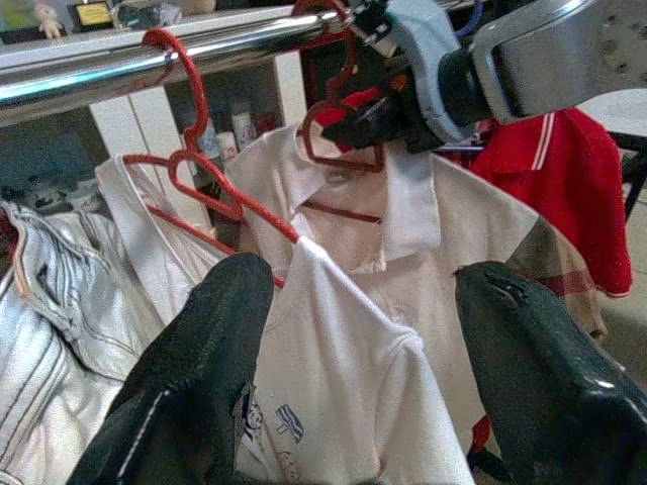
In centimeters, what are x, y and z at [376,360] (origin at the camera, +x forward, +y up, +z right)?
(22.8, -6.4, 2.8)

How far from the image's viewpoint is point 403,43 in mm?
237

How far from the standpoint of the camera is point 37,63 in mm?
180

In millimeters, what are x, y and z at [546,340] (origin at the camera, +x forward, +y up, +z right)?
(65, -15, 35)

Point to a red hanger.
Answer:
(193, 163)

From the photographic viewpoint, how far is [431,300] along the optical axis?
38.2 cm

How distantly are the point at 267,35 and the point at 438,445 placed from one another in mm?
267

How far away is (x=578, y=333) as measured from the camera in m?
0.07

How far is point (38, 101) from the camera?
7.87 inches

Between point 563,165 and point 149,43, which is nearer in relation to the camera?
point 149,43

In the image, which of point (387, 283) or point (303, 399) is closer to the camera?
point (303, 399)

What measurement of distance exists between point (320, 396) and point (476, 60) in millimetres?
229

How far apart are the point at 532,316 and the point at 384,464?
0.22 m

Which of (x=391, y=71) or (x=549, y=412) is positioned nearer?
(x=549, y=412)

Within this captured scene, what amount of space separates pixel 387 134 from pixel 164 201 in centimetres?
19.1

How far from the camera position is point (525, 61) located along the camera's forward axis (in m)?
0.21

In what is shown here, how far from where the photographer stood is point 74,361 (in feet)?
0.68

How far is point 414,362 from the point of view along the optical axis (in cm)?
21.4
